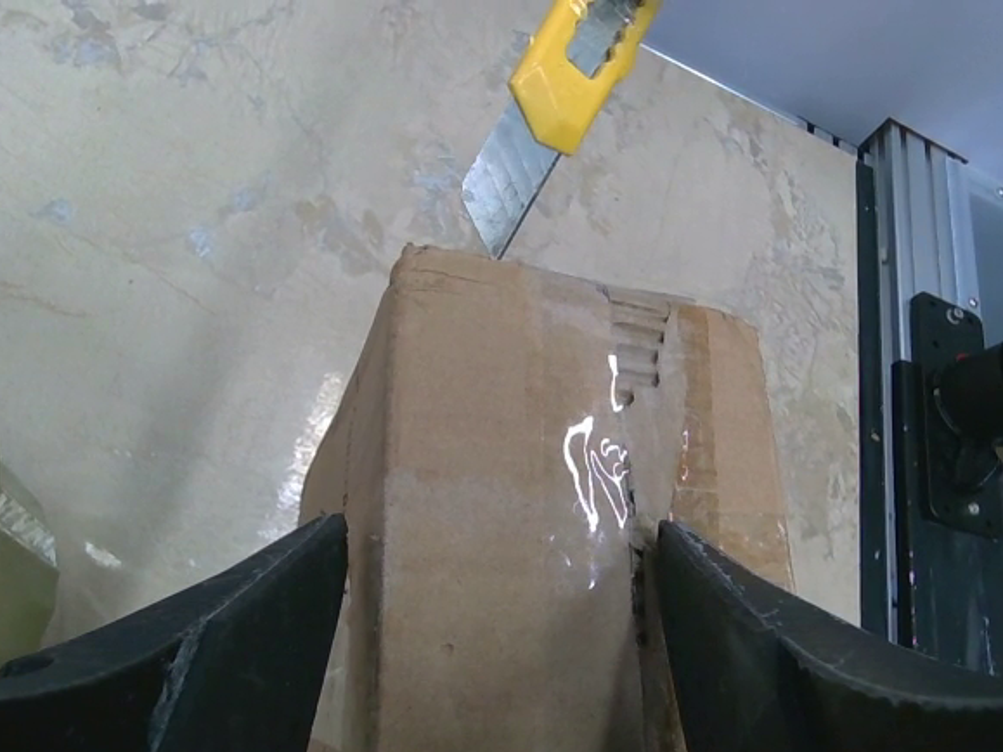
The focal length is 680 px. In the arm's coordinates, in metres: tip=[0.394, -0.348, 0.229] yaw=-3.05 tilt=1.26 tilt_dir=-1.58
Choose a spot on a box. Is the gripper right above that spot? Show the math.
Box: pixel (508, 501)
Where the gripper would land: (498, 533)
Gap right in the image: about -0.001 m
Gap up in the image: about 0.004 m
Image right, in the arm's axes = (cos(yaw), sin(yaw)) = (cos(-3.05), sin(-3.05)) = (-0.996, -0.091)
Image up, in the arm's axes = (-sin(yaw), cos(yaw)) = (0.091, -0.996)
Move = gap right * image right + gap up * image up = -0.001 * (-0.996, -0.091) + 0.004 * (0.091, -0.996) = (0.001, -0.004) m
New position = tip + move = (0.394, -0.348) + (0.001, -0.004) = (0.395, -0.352) m
Distance to move = sqrt(0.001^2 + (-0.004)^2) = 0.004 m
Lined up (within 0.02 m)? 0.004 < 0.02, so yes
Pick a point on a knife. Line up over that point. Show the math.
Knife: pixel (569, 80)
Where the gripper would land: (498, 533)
Gap right in the image: about 0.004 m
Gap up in the image: about 0.098 m
Image right, in the arm's axes = (cos(yaw), sin(yaw)) = (cos(-3.05), sin(-3.05)) = (-0.996, -0.091)
Image up, in the arm's axes = (-sin(yaw), cos(yaw)) = (0.091, -0.996)
Move = gap right * image right + gap up * image up = 0.004 * (-0.996, -0.091) + 0.098 * (0.091, -0.996) = (0.005, -0.098) m
New position = tip + move = (0.394, -0.348) + (0.005, -0.098) = (0.399, -0.446) m
Distance to move = sqrt(0.005^2 + (-0.098)^2) = 0.098 m
Already lined up (within 0.02 m)? 0.098 >= 0.02, so no
